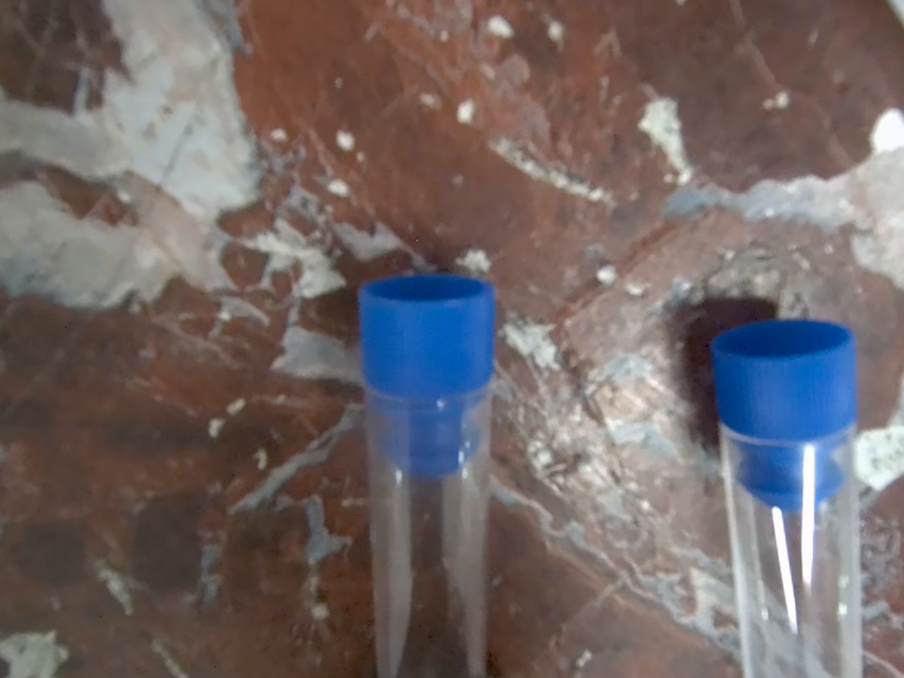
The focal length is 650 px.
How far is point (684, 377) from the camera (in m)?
0.09
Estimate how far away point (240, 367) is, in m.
0.08
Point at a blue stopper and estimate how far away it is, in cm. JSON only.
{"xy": [781, 362], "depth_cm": 7.4}
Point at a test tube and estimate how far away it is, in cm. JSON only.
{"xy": [411, 481], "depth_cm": 8.5}
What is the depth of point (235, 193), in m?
0.08
